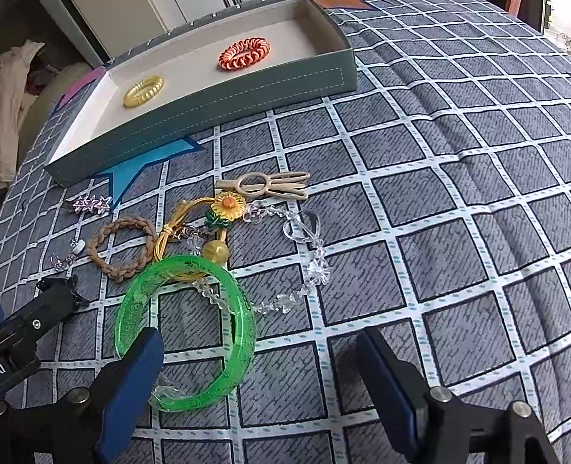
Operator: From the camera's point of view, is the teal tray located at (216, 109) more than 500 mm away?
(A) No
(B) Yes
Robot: A
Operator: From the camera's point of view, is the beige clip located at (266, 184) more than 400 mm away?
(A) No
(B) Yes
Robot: A
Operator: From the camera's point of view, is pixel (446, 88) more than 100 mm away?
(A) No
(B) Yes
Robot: B
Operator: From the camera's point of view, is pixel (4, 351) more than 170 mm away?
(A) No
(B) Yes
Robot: A
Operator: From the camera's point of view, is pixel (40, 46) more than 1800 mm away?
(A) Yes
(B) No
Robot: B
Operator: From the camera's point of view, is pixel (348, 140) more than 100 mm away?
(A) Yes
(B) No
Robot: A
